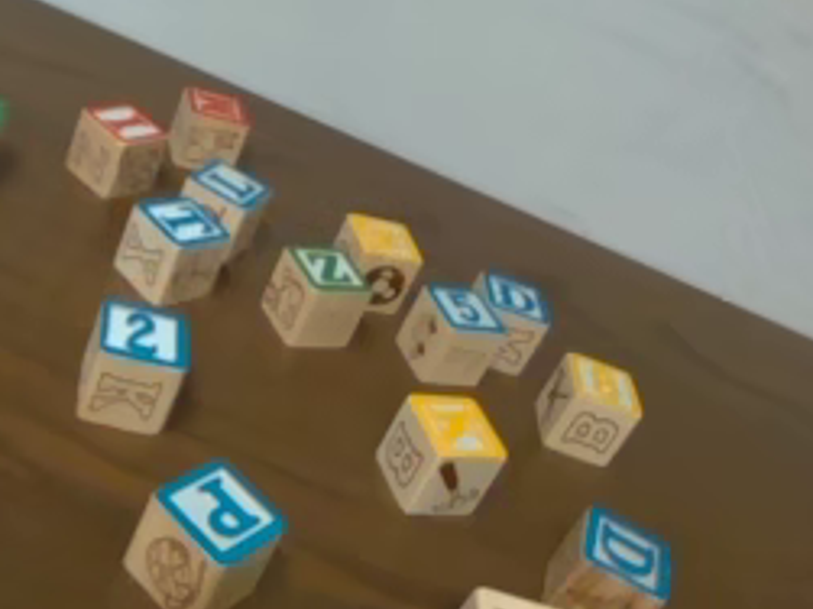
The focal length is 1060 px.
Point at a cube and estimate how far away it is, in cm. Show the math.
Position in the image: (212, 526)
Edges: (152, 594), (255, 491)
Span in pixels = sqrt((255 - 152)^2 + (594 - 491)^2) = 146 px
True span: about 4.1 cm
Depth = focal length * true span / span in pixels = 1060 * 4.1 / 146 = 29.8 cm
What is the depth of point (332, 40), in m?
0.604
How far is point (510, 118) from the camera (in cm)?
60.8
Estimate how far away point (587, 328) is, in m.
0.542
